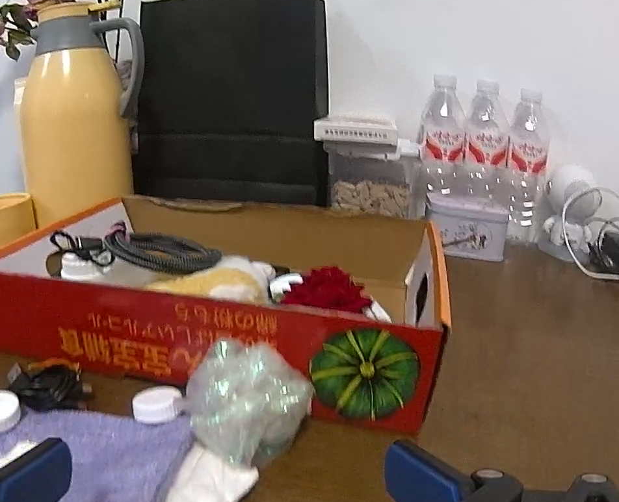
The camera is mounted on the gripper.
How far is the point at (560, 306) from where the picture was taken?
[1] 11.6in
[2] 7.3in
[3] 18.4in
Answer:
[3] 18.4in
Find the distance between the point at (294, 331) and the camera.
[1] 9.9in
[2] 16.1in
[3] 6.1in
Answer:
[1] 9.9in
Okay, the point at (259, 41) versus the point at (577, 363): which one's closer to the camera?
[1] the point at (577, 363)
[2] the point at (259, 41)
Answer:
[1] the point at (577, 363)
Find the depth of the point at (135, 447).
[1] 19.2in
[2] 8.7in
Answer:
[2] 8.7in
Between the point at (579, 141) and the point at (505, 396), what's closest to the camera?
[1] the point at (579, 141)
[2] the point at (505, 396)
Answer:
[2] the point at (505, 396)
Distance of the point at (579, 141) relative to the point at (577, 363)?
[1] 17.0in
[2] 34.5in
Answer:
[1] 17.0in
